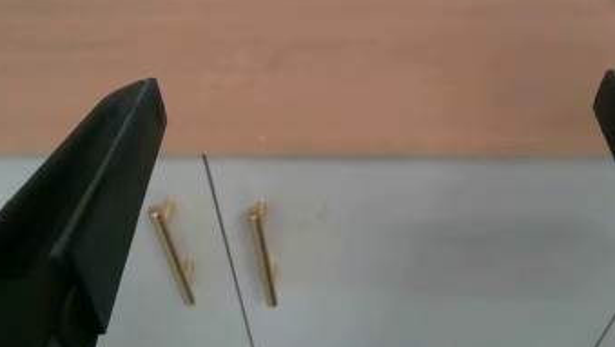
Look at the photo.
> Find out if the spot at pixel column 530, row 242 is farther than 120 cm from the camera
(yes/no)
No.
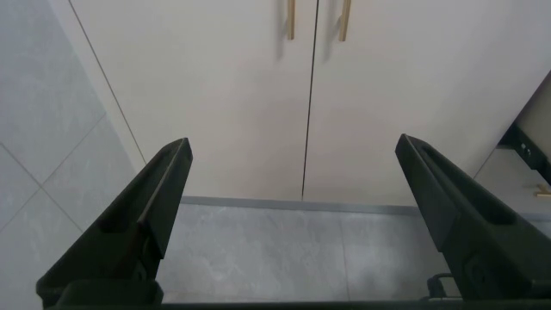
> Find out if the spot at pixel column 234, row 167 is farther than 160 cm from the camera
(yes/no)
No.
